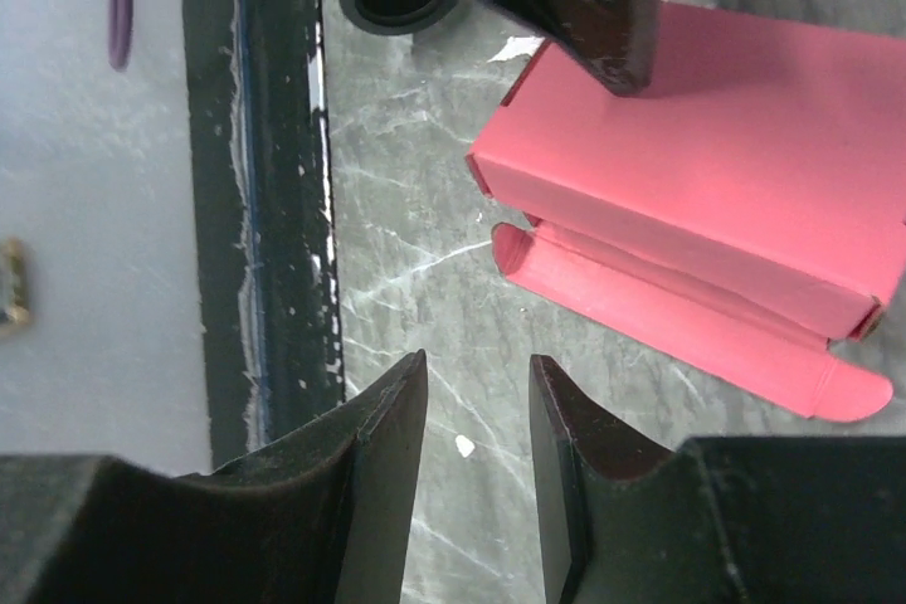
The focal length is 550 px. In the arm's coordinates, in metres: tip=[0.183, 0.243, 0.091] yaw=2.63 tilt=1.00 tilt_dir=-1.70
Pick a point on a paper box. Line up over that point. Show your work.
Paper box: pixel (727, 194)
Going straight down, the gripper lands at: (589, 349)
Error right in the image ~ 0.060 m
Error up in the image ~ 0.047 m
Image right, in the arm's axes = (cos(yaw), sin(yaw)) = (cos(2.63), sin(2.63)) = (-0.872, 0.490)
Image up, in the arm's axes = (-sin(yaw), cos(yaw)) = (-0.490, -0.872)
Move = error right * image right + error up * image up = 0.060 * (-0.872, 0.490) + 0.047 * (-0.490, -0.872) = (-0.075, -0.012) m
New position = tip + move = (0.183, 0.243) + (-0.075, -0.012) = (0.108, 0.231) m
Distance to move = sqrt((-0.075)**2 + (-0.012)**2) = 0.076 m
Lined up already (within 0.02 m)? 0.076 >= 0.02, so no
